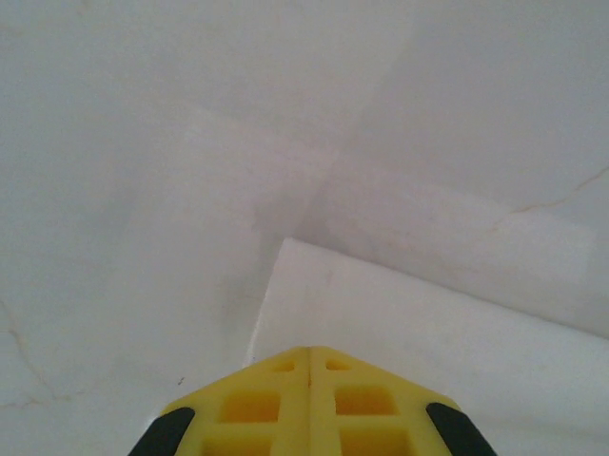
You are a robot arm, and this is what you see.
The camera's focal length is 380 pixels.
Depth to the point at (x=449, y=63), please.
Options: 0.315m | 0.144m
0.144m

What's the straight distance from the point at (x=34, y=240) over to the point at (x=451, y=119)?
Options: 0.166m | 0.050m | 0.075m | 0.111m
0.166m

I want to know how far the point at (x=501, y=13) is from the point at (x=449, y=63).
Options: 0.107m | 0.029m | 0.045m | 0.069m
0.029m

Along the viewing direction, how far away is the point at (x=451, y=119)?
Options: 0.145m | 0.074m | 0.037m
0.145m

